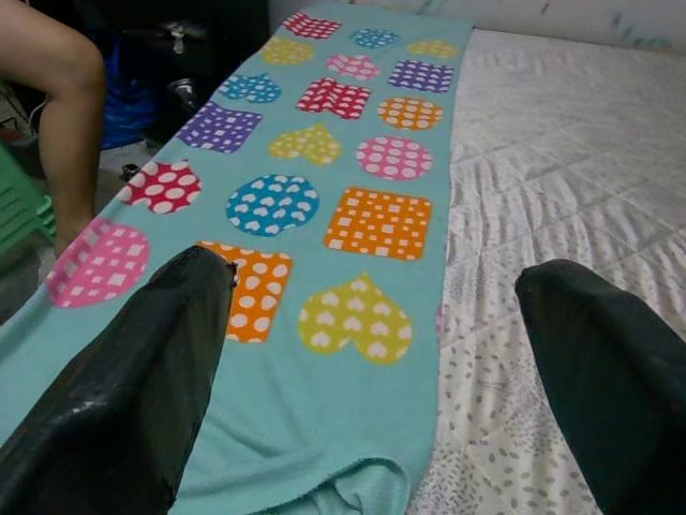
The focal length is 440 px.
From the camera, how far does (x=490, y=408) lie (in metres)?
0.449

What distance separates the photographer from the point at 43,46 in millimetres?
853

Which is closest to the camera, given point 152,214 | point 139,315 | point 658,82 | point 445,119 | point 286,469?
point 139,315

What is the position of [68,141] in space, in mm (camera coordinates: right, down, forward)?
(-584, -239, 922)

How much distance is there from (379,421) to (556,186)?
20.23 inches

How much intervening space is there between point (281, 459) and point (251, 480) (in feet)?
0.097

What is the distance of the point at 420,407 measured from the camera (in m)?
0.441

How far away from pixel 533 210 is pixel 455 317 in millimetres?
259

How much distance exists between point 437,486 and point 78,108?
3.168 ft

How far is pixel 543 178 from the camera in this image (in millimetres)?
739

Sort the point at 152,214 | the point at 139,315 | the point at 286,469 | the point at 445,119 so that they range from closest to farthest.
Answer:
the point at 139,315, the point at 286,469, the point at 152,214, the point at 445,119

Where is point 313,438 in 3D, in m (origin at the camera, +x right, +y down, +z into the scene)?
(-0.029, 0.173, 0.412)

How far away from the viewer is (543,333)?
0.093 m

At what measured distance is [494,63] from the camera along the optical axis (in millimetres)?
1072

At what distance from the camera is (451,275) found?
57.7 centimetres

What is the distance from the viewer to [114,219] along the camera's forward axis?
0.617 m

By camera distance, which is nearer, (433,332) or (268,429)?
(268,429)

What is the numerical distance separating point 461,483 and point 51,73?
3.303 feet

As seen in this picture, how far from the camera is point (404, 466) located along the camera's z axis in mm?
397

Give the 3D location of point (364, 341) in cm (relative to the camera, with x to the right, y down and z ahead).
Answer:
(2.3, 9.9, 49.5)

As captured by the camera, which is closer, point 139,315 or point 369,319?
point 139,315

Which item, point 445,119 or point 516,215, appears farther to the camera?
point 445,119

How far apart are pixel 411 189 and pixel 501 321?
0.877ft
